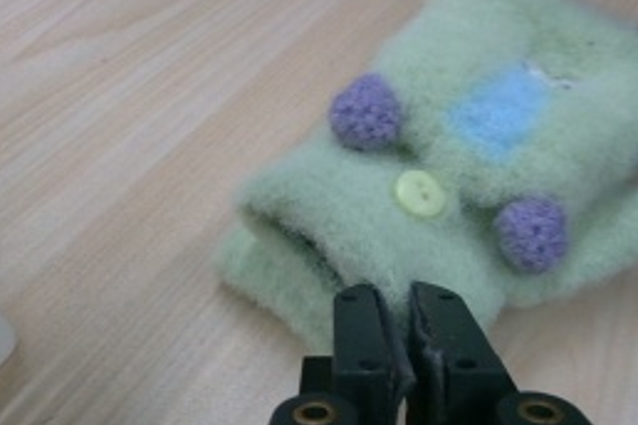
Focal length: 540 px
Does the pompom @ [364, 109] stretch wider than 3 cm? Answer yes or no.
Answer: No
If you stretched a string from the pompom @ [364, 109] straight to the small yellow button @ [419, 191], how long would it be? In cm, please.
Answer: I get 1.8 cm.
